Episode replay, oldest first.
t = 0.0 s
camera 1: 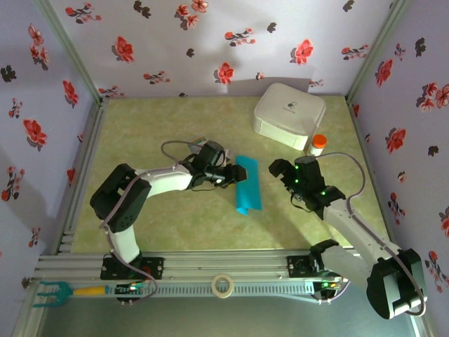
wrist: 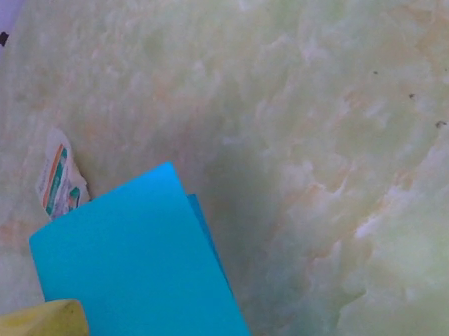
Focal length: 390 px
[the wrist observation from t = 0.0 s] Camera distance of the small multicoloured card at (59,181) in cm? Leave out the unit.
41
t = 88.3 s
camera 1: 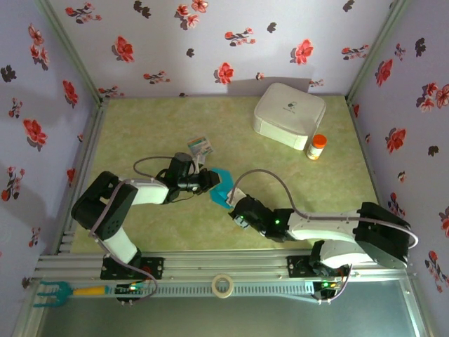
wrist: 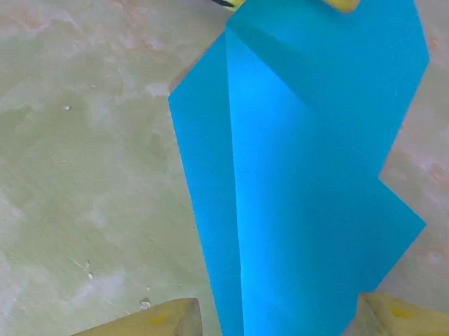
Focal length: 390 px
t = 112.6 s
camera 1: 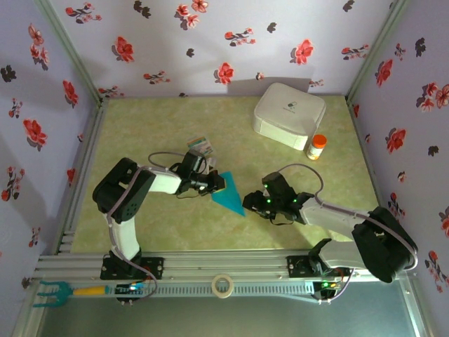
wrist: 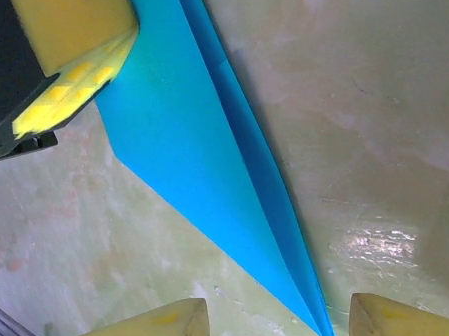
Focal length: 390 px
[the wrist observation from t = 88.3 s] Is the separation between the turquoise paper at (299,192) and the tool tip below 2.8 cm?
nope
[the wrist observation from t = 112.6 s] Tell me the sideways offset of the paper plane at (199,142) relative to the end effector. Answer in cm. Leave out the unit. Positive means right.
-3
